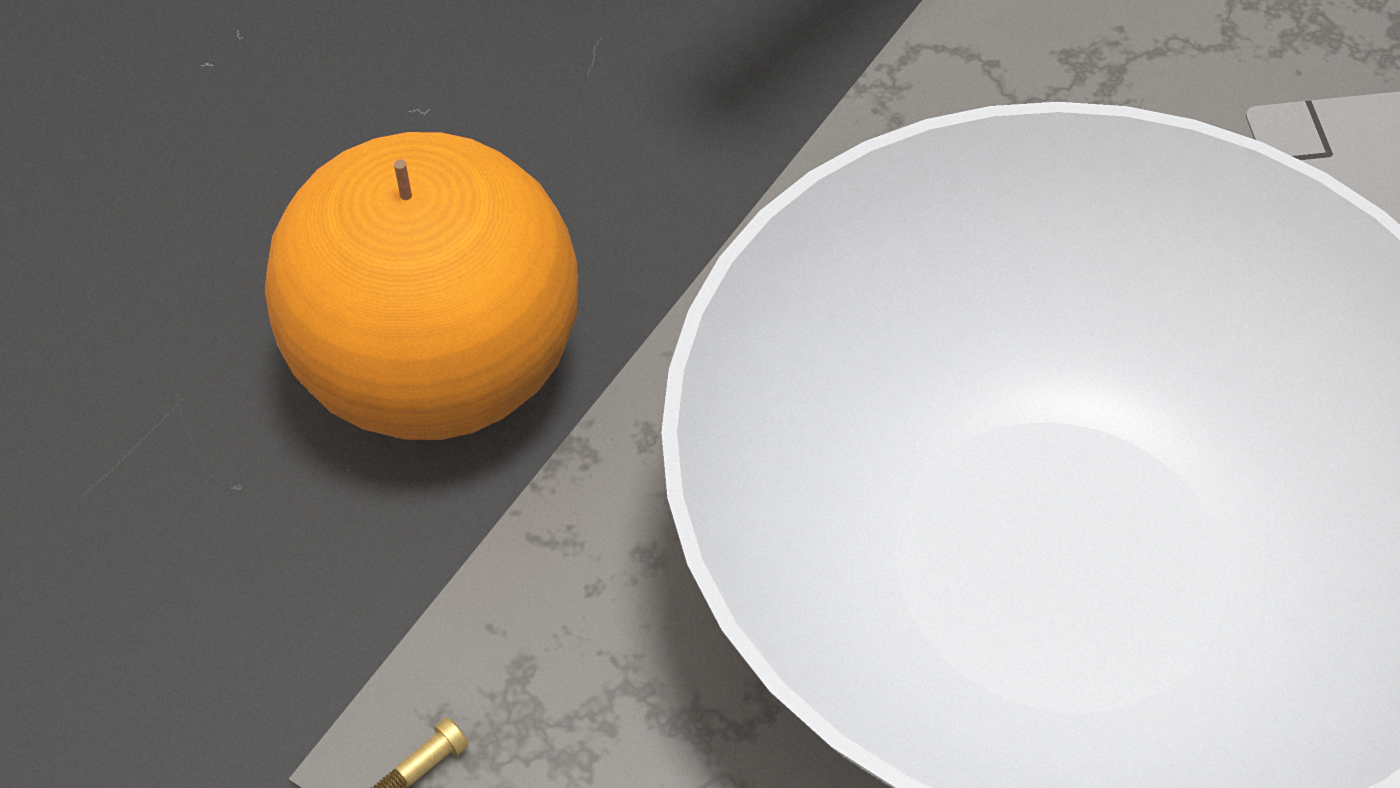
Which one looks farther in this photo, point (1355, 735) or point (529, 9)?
point (529, 9)

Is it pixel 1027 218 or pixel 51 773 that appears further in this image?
pixel 1027 218

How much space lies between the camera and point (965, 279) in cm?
44.7

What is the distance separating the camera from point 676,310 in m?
0.471

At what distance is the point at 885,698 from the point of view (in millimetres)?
401

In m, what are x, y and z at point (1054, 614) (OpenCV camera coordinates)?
(0.076, 0.047, 0.421)

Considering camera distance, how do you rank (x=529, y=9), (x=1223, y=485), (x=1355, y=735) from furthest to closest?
(x=529, y=9) > (x=1223, y=485) > (x=1355, y=735)

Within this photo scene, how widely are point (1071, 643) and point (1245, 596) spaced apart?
40mm

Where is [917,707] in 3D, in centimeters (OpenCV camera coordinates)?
(4.5, 6.4, 40.4)

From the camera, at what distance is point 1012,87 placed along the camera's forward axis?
510 mm

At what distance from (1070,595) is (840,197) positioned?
99mm

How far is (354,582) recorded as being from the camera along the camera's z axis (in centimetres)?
43.1

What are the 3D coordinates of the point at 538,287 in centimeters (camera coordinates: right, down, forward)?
(-3.4, -2.3, 41.6)

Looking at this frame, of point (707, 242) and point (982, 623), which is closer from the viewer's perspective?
point (982, 623)

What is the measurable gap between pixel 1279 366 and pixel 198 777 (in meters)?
0.249

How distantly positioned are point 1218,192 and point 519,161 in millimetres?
173

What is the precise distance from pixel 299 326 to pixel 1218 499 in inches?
8.04

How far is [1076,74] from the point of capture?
1.683ft

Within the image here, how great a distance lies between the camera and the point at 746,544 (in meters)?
0.402

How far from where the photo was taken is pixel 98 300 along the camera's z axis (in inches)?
18.66

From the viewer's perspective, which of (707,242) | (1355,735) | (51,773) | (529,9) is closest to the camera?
(1355,735)

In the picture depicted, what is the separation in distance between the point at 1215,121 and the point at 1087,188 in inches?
3.20

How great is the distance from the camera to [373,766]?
40.6 cm
